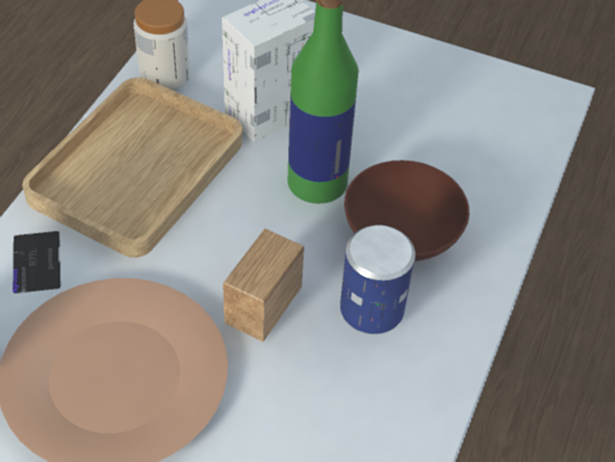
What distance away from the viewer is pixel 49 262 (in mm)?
1235

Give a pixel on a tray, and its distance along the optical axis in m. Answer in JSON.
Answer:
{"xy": [134, 166], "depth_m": 1.333}

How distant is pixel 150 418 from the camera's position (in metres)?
1.107

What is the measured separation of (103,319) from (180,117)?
32.8cm

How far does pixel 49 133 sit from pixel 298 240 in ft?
3.685

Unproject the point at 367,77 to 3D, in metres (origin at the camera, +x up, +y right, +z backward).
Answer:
(0.211, 0.083, -1.458)

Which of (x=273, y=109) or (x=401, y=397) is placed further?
(x=273, y=109)

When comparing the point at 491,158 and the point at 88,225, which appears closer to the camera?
the point at 88,225

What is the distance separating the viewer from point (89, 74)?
92.70 inches

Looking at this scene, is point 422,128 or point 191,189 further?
point 422,128

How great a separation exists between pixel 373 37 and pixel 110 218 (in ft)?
1.585

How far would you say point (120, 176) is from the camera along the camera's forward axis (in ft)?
4.335

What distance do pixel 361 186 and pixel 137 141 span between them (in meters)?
0.299

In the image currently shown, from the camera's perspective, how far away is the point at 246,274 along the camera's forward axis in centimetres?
113.8

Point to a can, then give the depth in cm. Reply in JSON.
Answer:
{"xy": [376, 279], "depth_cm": 110.6}

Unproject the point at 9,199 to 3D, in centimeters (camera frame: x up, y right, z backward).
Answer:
(6.2, -59.6, -211.5)

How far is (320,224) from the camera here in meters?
1.288

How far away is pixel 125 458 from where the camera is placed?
41.99 inches

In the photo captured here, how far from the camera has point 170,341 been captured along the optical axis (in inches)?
45.98
